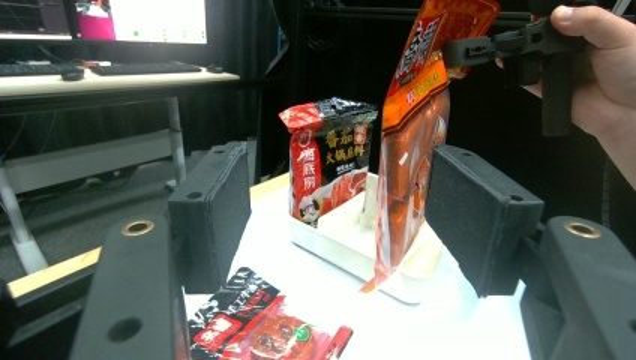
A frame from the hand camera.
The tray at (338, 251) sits 43 cm from the camera.
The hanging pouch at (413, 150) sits 27 cm from the camera.
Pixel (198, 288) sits 8 cm from the camera.
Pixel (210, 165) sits 9 cm from the camera.
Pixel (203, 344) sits 32 cm from the camera.
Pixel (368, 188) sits 53 cm from the camera.
